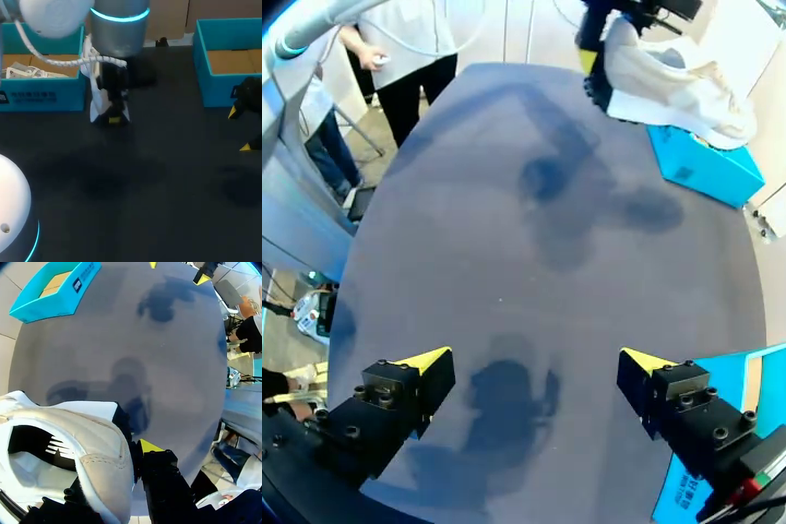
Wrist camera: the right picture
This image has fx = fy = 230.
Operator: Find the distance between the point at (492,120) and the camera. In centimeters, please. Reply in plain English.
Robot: The point at (492,120) sits 49.7 centimeters from the camera.
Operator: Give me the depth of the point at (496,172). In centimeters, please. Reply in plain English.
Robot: In camera coordinates, the point at (496,172) has a depth of 42.9 centimeters.
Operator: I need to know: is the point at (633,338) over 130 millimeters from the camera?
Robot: Yes.
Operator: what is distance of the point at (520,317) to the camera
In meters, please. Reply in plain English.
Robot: The point at (520,317) sits 0.331 meters from the camera.
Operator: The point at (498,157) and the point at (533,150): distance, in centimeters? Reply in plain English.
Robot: The estimated distance from the point at (533,150) to the point at (498,157) is 7.8 centimeters.
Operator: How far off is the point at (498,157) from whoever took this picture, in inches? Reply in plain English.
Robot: From where the picture was taken, the point at (498,157) is about 17.5 inches away.
